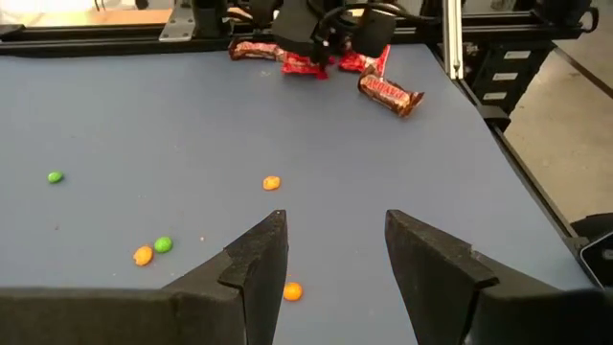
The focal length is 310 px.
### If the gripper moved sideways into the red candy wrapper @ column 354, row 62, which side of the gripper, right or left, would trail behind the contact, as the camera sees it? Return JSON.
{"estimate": "left"}

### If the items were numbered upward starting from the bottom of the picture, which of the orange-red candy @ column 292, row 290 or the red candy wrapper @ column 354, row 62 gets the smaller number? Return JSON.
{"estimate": "the orange-red candy"}

